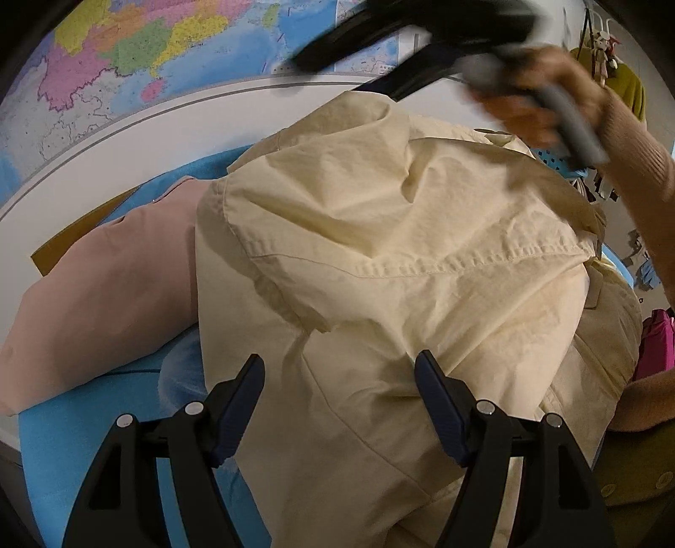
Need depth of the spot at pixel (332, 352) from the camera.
11.8 centimetres
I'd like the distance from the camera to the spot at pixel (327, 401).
10.6 centimetres
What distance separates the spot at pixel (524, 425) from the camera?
6.3 centimetres
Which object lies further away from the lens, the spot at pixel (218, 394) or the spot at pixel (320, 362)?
the spot at pixel (320, 362)
